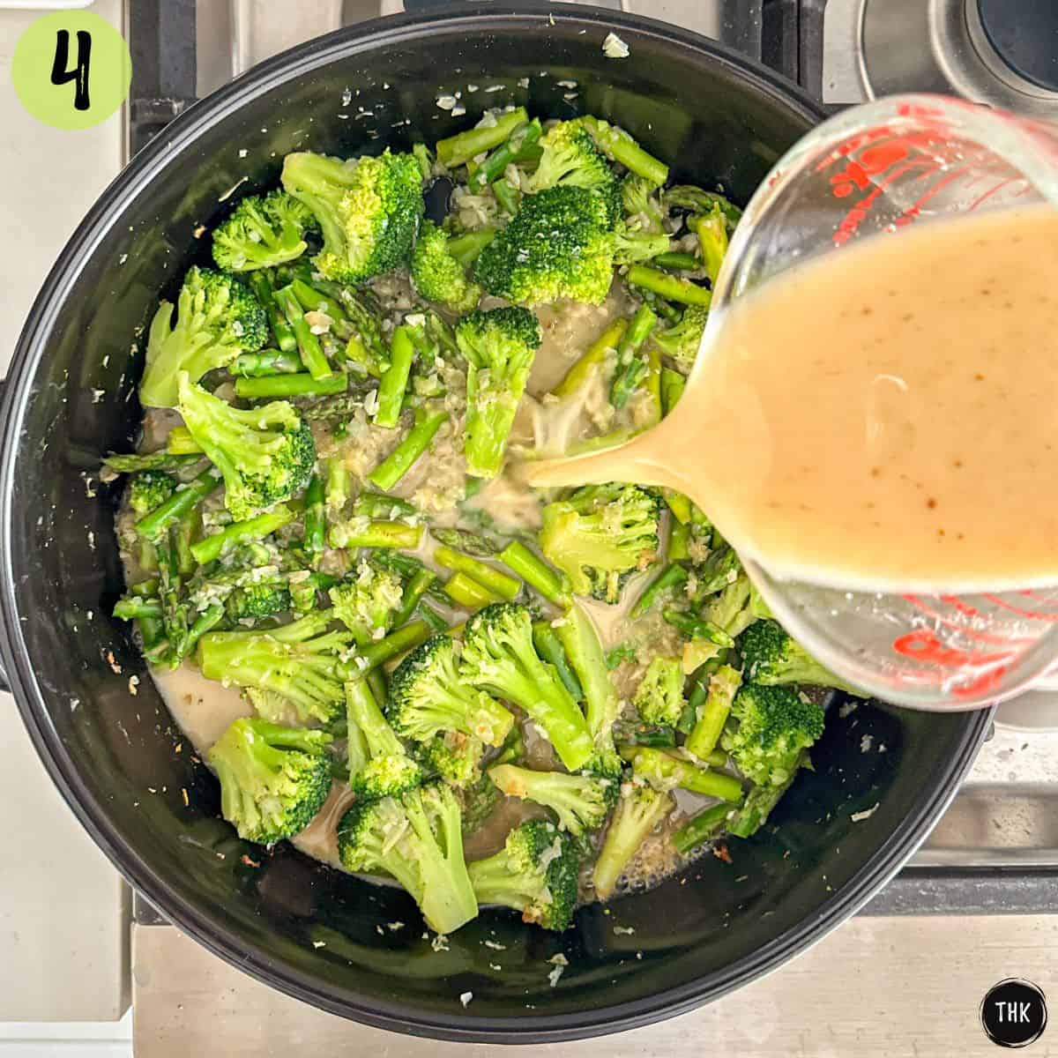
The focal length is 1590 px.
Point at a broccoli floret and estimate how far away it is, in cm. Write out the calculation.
Location: (494, 380)
Opposite edges: (481, 475), (504, 308)
Span in the image = sqrt((504 - 481)**2 + (475 - 308)**2) = 169 px
True span ~ 5.3 cm
Depth = focal length * true span / span in the image = 1590 * 5.3 / 169 = 49.9 cm
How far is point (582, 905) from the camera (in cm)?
52.1
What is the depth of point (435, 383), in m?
0.512
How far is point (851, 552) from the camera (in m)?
0.426
